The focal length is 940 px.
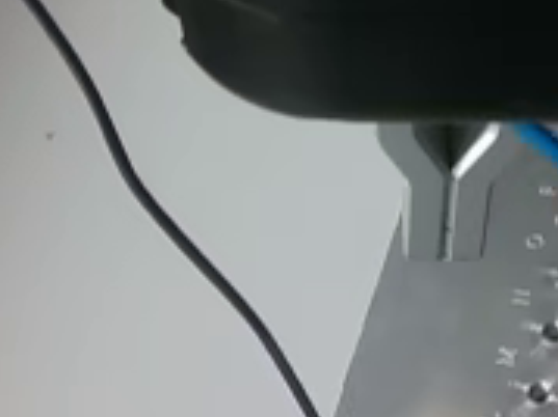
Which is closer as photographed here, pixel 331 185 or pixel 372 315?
pixel 372 315

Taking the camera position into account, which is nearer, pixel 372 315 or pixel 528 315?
pixel 528 315

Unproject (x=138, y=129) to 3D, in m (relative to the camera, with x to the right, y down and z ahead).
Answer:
(-0.205, -0.117, 1.418)

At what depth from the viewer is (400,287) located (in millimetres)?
312

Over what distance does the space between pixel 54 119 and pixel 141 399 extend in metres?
0.500

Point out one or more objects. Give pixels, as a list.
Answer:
- black cable (126,163)

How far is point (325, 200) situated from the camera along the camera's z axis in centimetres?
123.0

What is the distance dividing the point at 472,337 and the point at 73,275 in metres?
1.069

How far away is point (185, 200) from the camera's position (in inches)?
51.79

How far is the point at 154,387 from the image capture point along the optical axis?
1.177 m

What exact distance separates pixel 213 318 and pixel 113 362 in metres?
0.138

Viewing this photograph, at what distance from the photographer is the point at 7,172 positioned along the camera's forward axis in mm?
1452

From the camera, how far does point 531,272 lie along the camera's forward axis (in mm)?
296

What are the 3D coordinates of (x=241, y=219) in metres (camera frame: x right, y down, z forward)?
(-0.049, 0.014, 1.264)

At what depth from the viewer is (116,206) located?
1340mm

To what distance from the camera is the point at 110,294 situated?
126.8 cm

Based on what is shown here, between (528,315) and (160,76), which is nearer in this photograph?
(528,315)
